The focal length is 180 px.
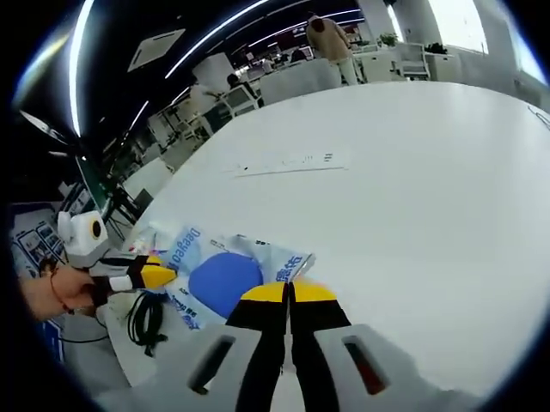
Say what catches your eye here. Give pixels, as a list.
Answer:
- black cable [146,322]

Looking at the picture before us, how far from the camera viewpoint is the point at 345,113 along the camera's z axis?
17.68 inches

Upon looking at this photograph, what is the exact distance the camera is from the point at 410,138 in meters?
0.274

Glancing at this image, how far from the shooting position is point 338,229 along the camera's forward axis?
0.215 metres

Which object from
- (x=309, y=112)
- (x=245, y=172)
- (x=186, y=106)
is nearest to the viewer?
(x=245, y=172)

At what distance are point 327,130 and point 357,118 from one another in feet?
0.289

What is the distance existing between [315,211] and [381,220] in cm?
9.2

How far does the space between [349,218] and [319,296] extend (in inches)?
5.87

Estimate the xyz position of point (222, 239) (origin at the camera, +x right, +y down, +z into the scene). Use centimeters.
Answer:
(-8.3, 5.3, 22.8)

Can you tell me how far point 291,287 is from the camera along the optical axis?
4.03 inches

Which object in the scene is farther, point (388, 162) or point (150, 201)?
point (150, 201)

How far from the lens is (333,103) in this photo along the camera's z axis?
547 mm

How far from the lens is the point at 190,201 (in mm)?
443

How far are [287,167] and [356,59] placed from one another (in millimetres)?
2711

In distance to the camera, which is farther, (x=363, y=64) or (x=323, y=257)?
(x=363, y=64)

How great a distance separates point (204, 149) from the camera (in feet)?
2.502

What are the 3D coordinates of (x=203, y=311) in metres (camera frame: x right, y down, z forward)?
(-0.091, 0.126, 0.161)

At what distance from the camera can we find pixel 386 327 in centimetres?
11.4
